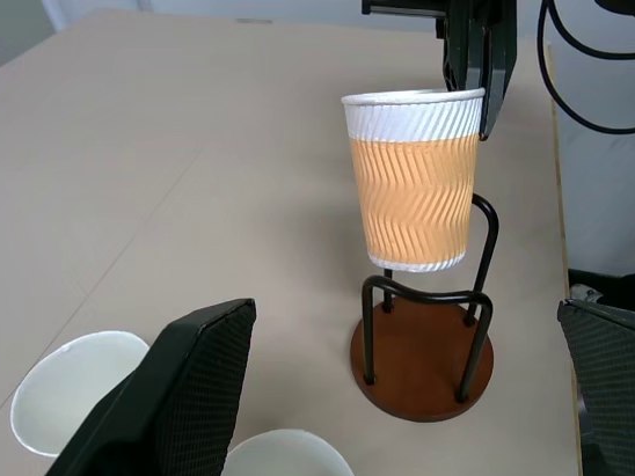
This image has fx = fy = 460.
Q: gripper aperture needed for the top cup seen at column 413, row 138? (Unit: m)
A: 0.061 meters.
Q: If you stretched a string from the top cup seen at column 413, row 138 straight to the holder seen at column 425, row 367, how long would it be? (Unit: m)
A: 0.174 meters.
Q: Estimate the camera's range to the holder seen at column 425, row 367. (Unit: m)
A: 0.328 meters.
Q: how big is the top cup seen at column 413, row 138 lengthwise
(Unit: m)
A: 0.095 meters.
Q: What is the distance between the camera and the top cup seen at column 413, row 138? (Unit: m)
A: 0.213 meters.
